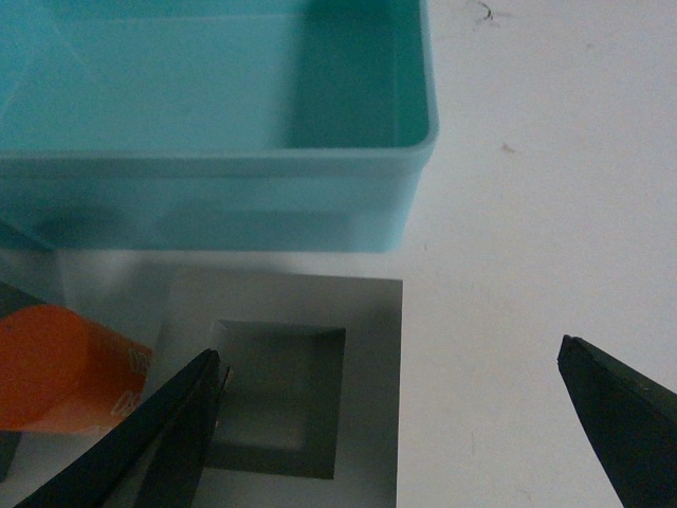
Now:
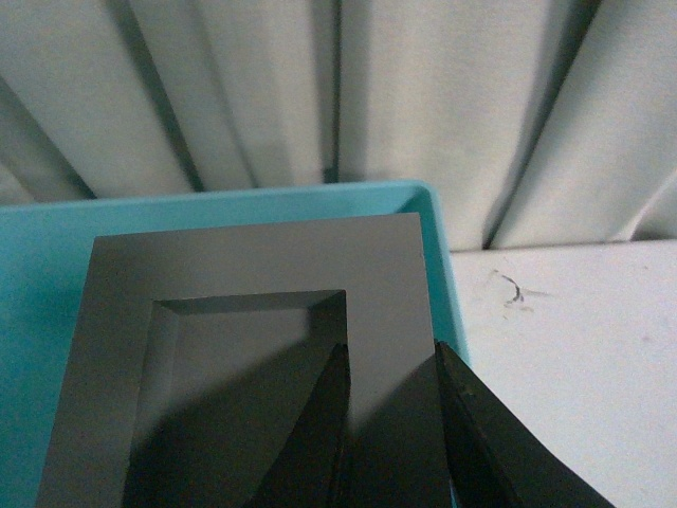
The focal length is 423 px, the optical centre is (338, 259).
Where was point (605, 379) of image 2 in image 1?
[549, 72]
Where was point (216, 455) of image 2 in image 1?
out of view
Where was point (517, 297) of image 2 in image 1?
[488, 16]
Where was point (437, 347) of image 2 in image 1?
on the gripper
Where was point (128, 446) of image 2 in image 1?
out of view
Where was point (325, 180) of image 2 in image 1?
out of view
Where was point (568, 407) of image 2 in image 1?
[514, 88]
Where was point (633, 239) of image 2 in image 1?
out of view
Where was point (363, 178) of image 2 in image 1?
out of view
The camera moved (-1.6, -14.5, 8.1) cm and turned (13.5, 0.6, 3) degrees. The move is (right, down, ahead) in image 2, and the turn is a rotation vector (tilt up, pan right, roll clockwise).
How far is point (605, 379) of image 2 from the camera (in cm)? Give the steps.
In image 1: (549, 72)
Lens distortion: small
With the camera's turn undone = (549, 72) rotated by (-13.5, -0.6, -3) degrees = (522, 173)
Parallax in y = 173 - 379 = -206 px
Pixels from centre = 173 - 259 = -86 px
Depth = (focal length * move down - pixels from centre * move ahead) / parallax = (423 * (-14.5) - (-86) * 8.1) / (-206) = (-6133.5 - (-696.6)) / (-206) = -5436.9 / (-206) = 26.4 cm
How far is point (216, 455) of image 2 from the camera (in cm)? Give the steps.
In image 1: out of view, so can't triangulate
Estimated depth: about 10.2 cm
